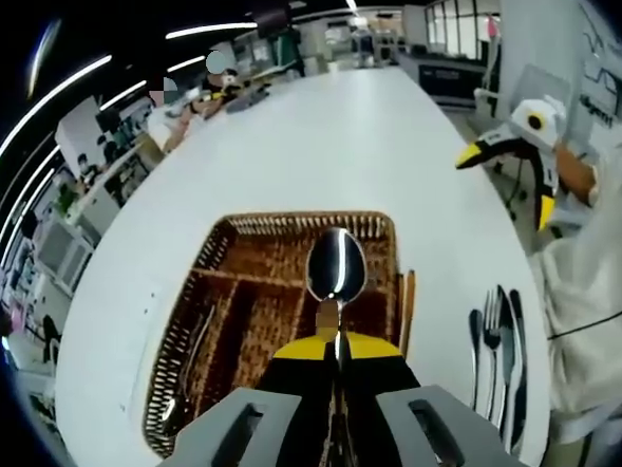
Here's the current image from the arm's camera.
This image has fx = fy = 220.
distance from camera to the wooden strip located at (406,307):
215mm
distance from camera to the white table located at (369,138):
475mm
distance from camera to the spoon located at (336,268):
153mm
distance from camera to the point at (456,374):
155mm
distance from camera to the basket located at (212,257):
306mm
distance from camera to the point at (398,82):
834mm
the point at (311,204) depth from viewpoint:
366mm
